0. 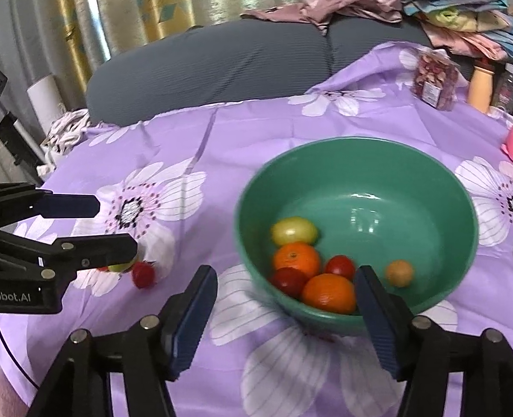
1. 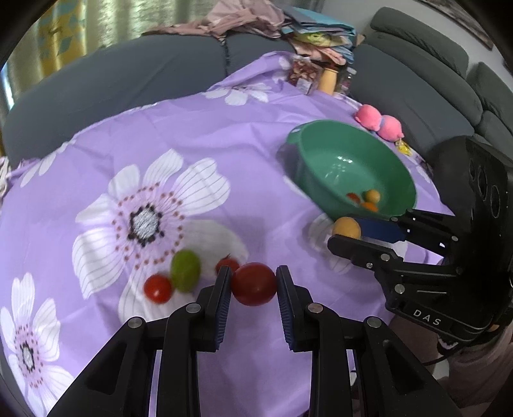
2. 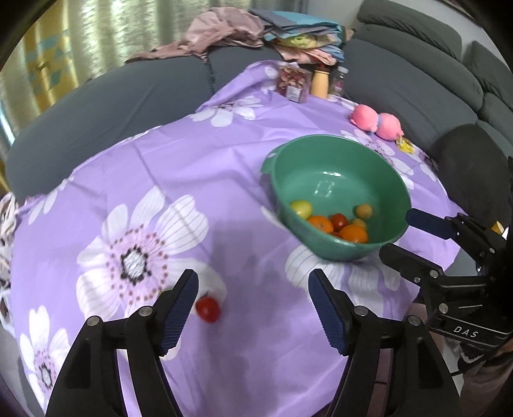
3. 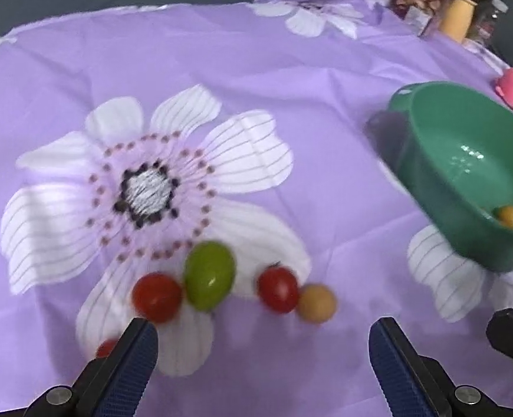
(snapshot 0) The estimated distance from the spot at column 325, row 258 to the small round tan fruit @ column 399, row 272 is 75 mm.
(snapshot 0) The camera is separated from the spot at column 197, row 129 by 515 mm.
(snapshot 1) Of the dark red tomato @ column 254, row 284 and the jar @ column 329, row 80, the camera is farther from the jar.
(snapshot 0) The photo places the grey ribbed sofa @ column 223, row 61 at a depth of 593 mm.
